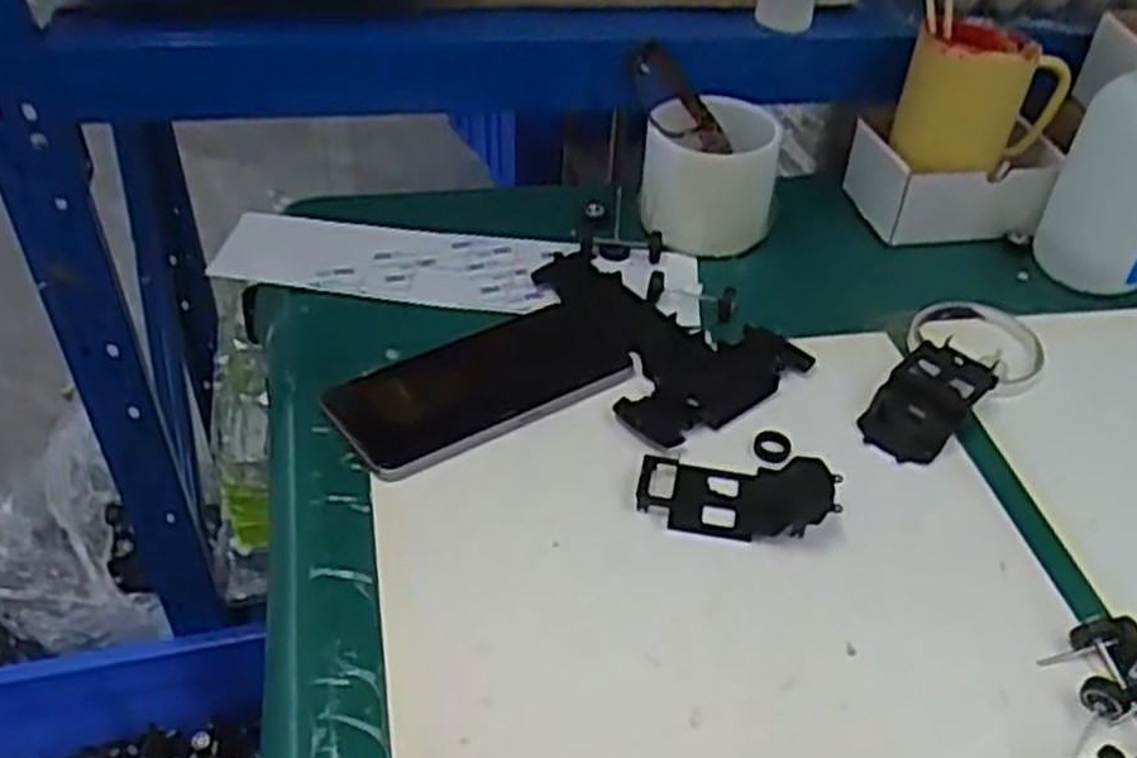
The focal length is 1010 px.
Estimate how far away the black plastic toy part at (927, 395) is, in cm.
56.8
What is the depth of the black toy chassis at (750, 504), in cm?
50.5
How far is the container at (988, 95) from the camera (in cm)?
69.2
